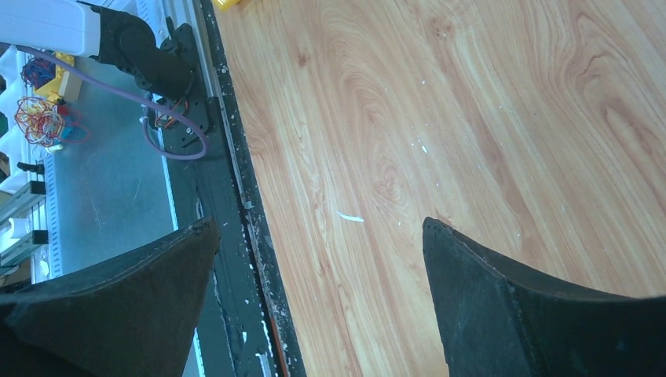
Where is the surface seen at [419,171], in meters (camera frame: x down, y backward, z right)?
(-0.015, -0.339, 0.091)

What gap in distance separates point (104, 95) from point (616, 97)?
772mm

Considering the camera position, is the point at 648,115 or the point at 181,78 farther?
the point at 181,78

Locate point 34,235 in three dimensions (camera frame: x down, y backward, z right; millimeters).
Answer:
(99, -680, -601)

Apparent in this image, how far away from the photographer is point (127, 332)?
0.278ft

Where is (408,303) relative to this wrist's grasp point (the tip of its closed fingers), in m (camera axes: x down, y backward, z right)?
(0.097, -0.181, 0.083)

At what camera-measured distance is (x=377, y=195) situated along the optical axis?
0.358m

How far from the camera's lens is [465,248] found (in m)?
0.102

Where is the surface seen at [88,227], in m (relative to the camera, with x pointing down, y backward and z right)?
(0.076, -0.620, -0.449)

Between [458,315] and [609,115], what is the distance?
266 millimetres

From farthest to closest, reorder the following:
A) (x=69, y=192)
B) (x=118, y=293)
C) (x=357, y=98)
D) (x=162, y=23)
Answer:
(x=69, y=192) > (x=162, y=23) > (x=357, y=98) > (x=118, y=293)

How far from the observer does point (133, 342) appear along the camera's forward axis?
0.087 metres

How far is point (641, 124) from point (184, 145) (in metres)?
0.522

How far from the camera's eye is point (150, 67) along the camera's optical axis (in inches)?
17.34

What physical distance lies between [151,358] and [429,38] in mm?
359

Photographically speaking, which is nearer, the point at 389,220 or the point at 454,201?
the point at 454,201

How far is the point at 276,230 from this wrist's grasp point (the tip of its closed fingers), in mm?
277

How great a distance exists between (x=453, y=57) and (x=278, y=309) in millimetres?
342

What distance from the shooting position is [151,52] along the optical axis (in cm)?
43.7

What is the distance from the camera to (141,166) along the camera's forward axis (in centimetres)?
56.1

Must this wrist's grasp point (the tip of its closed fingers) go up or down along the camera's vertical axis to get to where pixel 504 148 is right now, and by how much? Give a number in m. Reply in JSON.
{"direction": "up", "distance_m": 0.052}

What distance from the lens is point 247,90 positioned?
1.538 ft

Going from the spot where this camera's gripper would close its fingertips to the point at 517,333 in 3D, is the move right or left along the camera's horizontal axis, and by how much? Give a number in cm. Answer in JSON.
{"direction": "right", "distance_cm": 4.6}

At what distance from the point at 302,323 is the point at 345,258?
94 millimetres

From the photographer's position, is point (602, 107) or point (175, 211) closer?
point (602, 107)

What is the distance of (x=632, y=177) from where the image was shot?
0.846ft

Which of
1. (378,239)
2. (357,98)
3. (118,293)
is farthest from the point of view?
(357,98)
